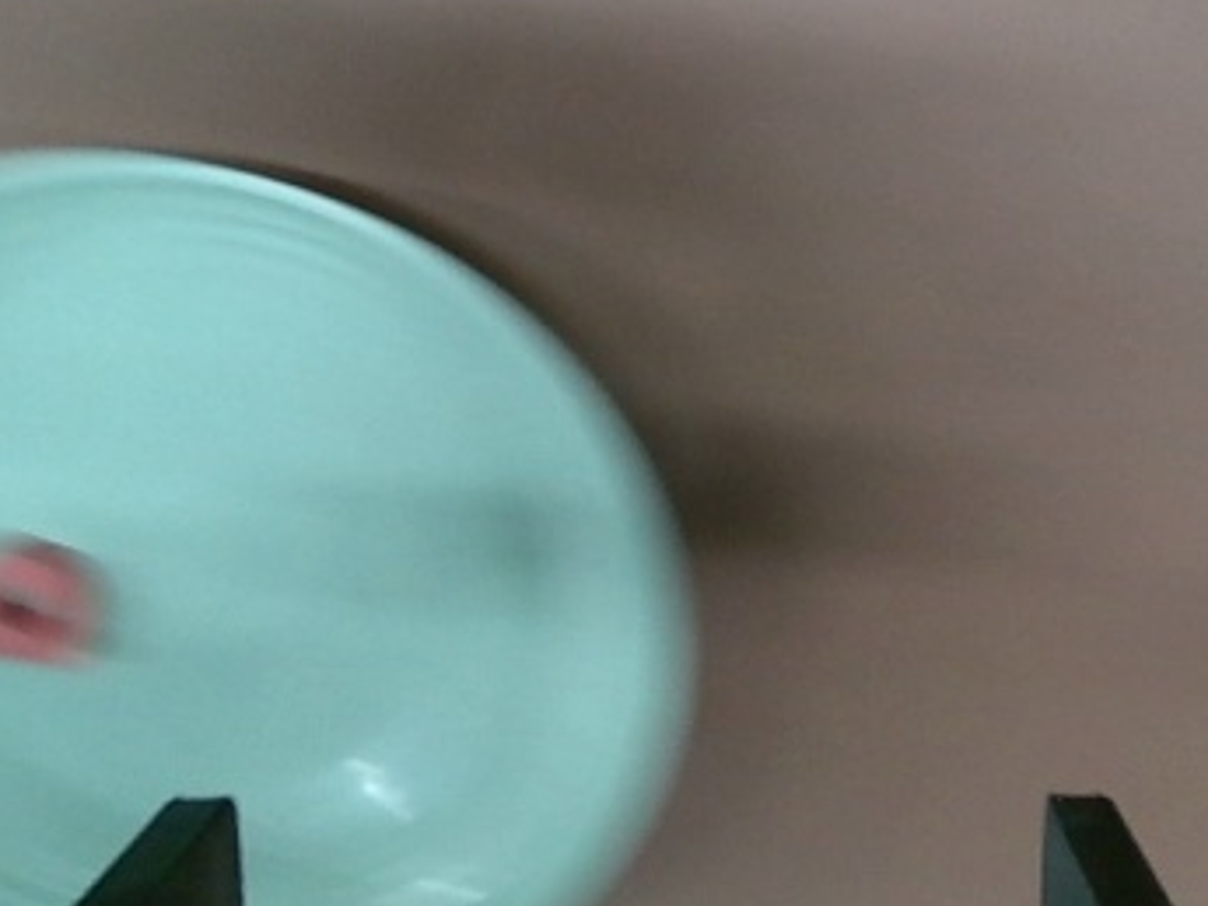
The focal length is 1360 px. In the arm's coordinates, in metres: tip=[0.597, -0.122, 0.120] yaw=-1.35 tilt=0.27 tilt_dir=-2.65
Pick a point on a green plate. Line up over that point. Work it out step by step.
Green plate: pixel (64, 491)
Where the gripper would land: (635, 399)
Offset right in the image ≈ -0.118 m
Offset up in the image ≈ -0.013 m
Image right, in the arm's axes = (cos(yaw), sin(yaw)) = (cos(-1.35), sin(-1.35)) = (0.219, -0.976)
Image up, in the arm's axes = (-sin(yaw), cos(yaw)) = (0.976, 0.219)
Move = offset right × image right + offset up × image up = -0.118 × (0.219, -0.976) + (-0.013) × (0.976, 0.219) = (-0.039, 0.112) m
Goal = tip + move = (0.597, -0.122) + (-0.039, 0.112) = (0.558, -0.010) m
Distance to move = √((-0.039)² + 0.112²) = 0.119 m
Already lined up (within 0.02 m)? 0.119 ≥ 0.02, so no
